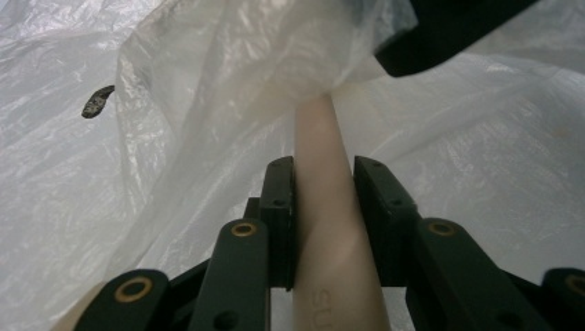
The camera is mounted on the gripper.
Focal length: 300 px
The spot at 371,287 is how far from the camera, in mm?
64 mm

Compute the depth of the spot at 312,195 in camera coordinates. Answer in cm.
8.6 cm

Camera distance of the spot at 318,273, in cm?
6.6 cm

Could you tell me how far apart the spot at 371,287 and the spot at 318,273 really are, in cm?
1.2 cm

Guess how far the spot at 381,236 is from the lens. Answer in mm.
74 mm

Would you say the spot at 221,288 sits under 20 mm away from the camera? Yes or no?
no

